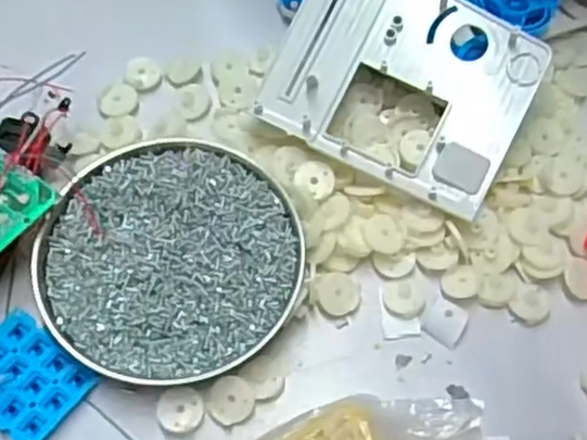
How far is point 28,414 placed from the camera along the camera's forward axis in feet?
1.211

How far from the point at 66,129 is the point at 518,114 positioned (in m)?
0.259

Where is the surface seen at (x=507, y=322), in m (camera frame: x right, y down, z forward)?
(0.116, 0.055, 0.399)

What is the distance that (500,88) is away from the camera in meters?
0.419

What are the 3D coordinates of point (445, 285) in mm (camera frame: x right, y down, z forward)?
(83, 36, 405)

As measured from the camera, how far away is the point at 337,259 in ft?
1.338

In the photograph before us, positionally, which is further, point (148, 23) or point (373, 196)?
point (148, 23)

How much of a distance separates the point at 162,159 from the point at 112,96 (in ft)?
0.219

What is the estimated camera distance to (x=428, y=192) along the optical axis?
412mm

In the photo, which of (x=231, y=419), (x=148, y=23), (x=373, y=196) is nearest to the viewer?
(x=231, y=419)

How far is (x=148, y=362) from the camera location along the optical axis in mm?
382

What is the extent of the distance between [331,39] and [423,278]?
14.7 cm

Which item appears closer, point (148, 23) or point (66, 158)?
point (66, 158)

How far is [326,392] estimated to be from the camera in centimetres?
38.5

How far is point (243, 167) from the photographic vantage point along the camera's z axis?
1.368ft

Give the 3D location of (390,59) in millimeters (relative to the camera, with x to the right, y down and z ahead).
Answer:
(55, -92, 430)

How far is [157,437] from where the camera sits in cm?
37.2

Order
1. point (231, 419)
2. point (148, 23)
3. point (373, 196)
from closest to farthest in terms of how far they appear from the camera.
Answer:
point (231, 419) < point (373, 196) < point (148, 23)

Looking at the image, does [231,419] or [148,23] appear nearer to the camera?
[231,419]

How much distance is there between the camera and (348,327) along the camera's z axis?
399 mm

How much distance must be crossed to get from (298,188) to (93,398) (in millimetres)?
155

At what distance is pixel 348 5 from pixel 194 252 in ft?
0.551

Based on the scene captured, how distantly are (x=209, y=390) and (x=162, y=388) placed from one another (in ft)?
0.084
